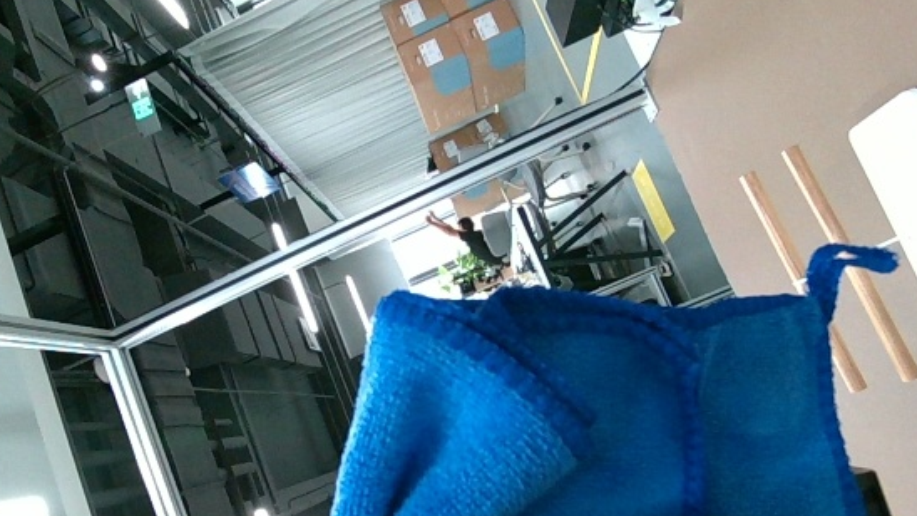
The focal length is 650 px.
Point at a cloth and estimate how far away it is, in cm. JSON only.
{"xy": [568, 458], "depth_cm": 11.7}
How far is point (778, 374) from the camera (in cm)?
14.4
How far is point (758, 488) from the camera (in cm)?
13.8
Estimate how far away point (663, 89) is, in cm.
109.8
